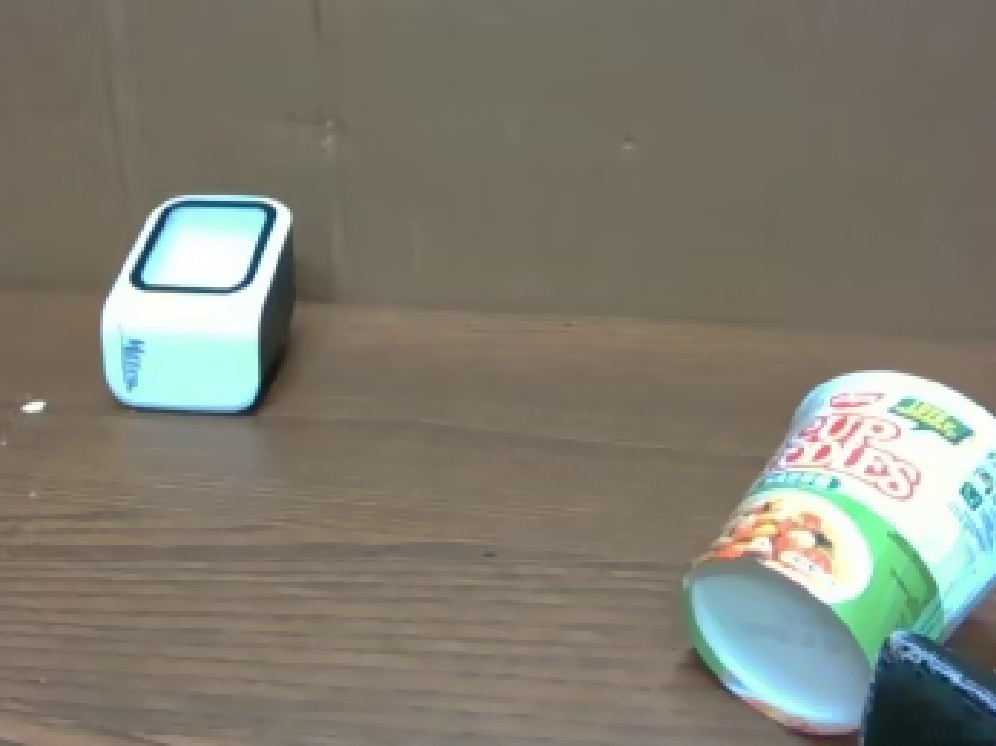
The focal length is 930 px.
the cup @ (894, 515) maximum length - 129 mm.
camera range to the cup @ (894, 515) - 298 mm.
